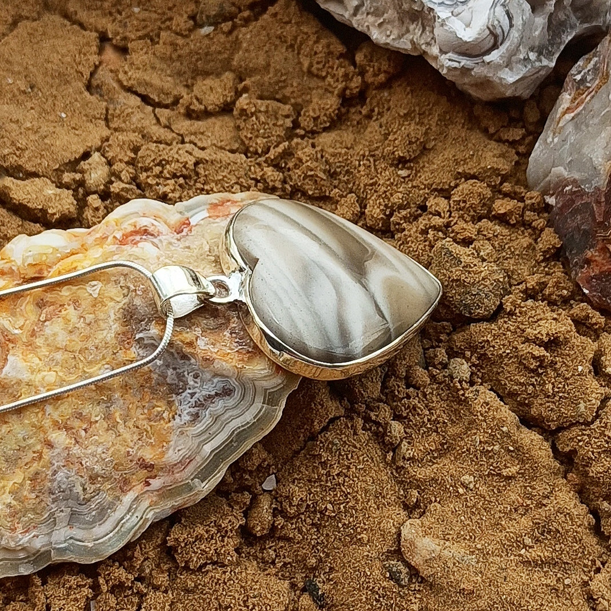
Q: Before I pick it up, is the heart-shaped pendant at x=324, y=288 wider than 6.2 centimetres?
A: Yes
B: No
A: B
